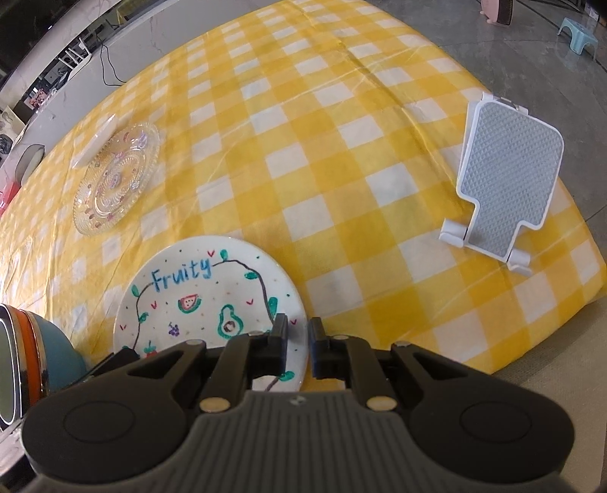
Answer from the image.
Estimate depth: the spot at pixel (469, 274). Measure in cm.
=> 15.8
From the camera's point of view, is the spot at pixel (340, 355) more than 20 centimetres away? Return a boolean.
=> false
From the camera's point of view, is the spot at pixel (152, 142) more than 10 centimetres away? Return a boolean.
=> true
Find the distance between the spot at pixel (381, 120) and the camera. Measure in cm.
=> 21.0
